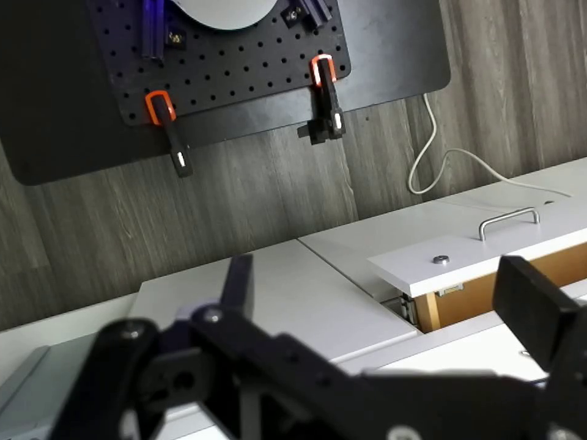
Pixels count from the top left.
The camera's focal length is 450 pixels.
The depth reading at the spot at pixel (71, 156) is 48 cm.
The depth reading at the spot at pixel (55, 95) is 47 cm.
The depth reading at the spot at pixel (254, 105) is 52 cm.
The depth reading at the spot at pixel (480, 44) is 146 cm.
